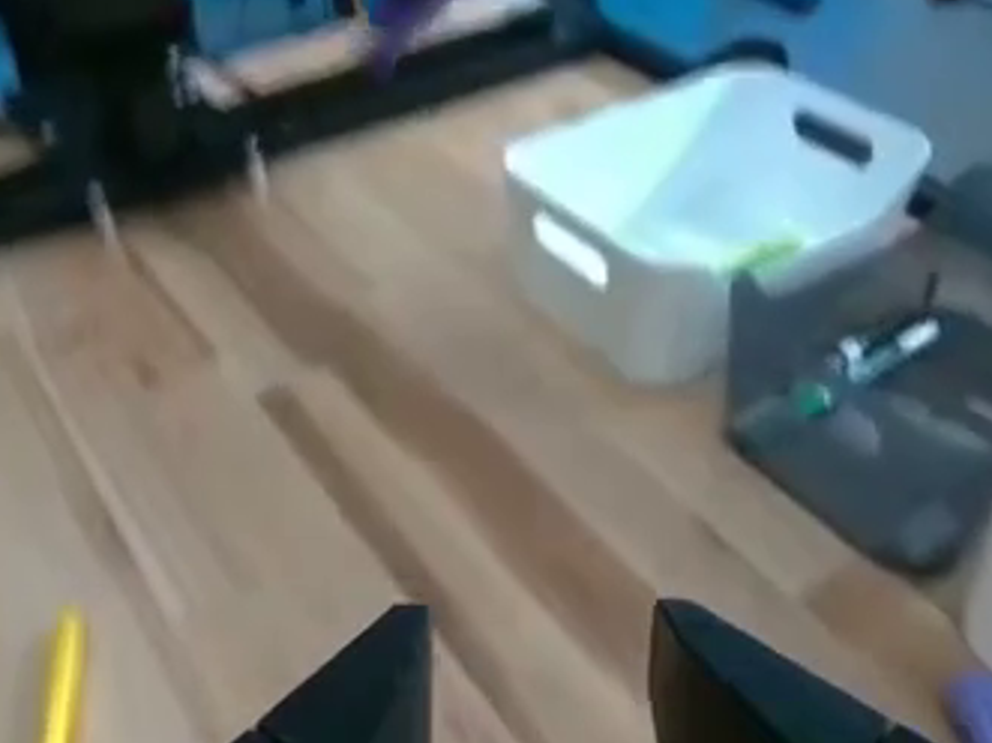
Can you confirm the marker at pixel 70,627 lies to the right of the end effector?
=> nope
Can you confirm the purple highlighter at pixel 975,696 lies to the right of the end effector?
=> yep
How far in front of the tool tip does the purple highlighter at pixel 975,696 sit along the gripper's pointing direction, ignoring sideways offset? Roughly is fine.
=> 20 centimetres ahead.
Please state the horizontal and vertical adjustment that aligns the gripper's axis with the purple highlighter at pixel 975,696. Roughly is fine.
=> Shift 18 centimetres right and 14 centimetres down.
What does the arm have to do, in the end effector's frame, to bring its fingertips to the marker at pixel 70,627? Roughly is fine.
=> It's 17 centimetres left, 14 centimetres down and 25 centimetres forward in the gripper's frame.
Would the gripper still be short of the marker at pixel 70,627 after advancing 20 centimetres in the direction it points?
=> yep
